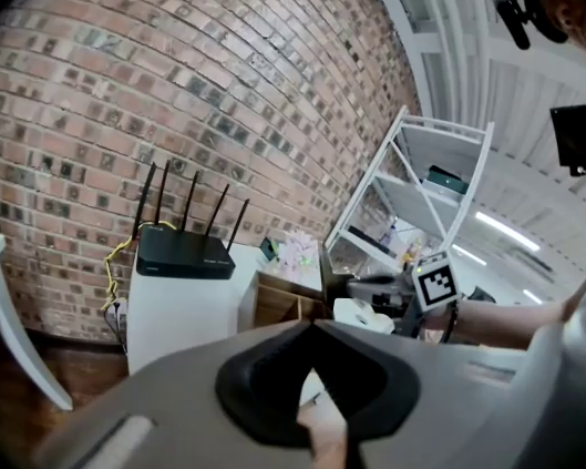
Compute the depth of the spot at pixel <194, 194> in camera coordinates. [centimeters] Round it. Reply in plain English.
Roughly 52 centimetres.
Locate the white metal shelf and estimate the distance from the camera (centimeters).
<431, 179>, 74 centimetres
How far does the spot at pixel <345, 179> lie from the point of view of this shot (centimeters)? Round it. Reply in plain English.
About 91 centimetres.
